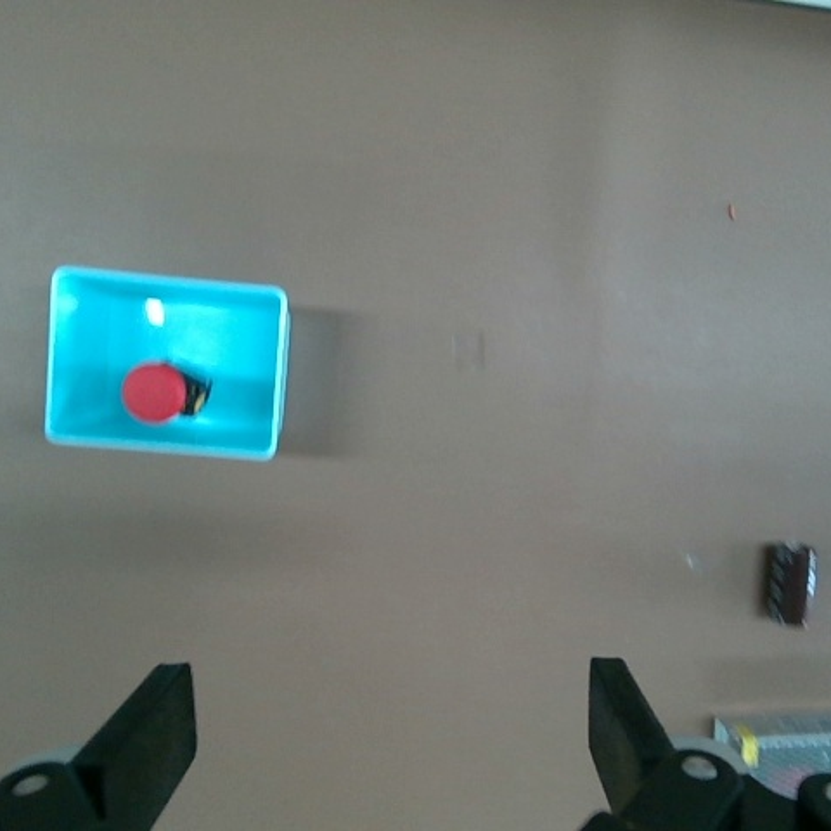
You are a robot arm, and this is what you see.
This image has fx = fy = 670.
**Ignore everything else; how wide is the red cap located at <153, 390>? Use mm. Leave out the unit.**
38

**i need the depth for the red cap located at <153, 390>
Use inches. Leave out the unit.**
16

